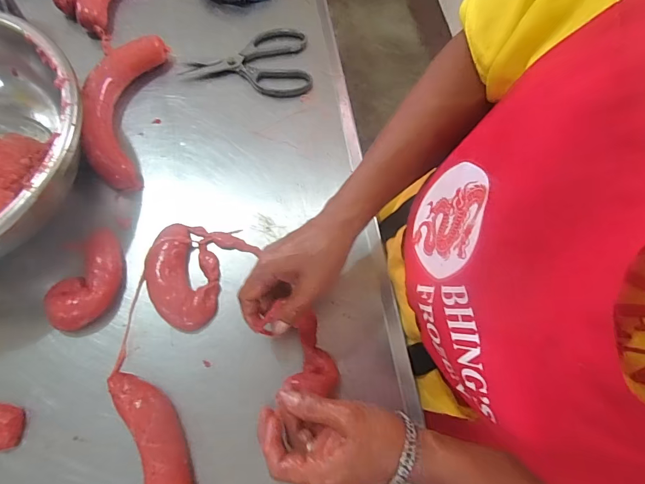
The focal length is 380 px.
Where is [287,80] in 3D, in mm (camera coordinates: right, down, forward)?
(-54, -245, 562)

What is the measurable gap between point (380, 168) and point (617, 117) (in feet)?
0.65

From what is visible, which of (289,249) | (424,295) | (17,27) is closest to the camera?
(424,295)

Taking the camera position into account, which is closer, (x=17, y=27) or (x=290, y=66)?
(x=17, y=27)

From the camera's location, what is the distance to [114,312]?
43.5 centimetres

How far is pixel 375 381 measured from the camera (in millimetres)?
445

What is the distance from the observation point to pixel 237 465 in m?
0.39

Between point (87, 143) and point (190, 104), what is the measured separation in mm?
154

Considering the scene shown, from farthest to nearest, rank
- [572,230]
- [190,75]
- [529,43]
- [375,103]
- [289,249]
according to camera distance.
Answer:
[375,103]
[190,75]
[289,249]
[529,43]
[572,230]

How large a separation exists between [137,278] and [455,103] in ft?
1.33

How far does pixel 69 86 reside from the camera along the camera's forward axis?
0.39 meters

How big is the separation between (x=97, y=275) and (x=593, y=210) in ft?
1.50

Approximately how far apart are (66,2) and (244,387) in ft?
2.08

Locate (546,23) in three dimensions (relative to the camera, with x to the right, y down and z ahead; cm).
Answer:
(13.2, -13.0, 23.4)

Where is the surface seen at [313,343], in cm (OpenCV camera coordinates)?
(-1.2, 11.6, 43.8)

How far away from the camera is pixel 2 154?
45.1 cm

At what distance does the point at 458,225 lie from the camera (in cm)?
29.0

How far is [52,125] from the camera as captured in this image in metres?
0.50

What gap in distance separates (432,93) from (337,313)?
0.26 m

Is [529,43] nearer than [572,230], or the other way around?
[572,230]

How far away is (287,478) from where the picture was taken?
318 mm

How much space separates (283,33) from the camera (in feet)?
1.92

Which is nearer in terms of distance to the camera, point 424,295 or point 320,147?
point 424,295
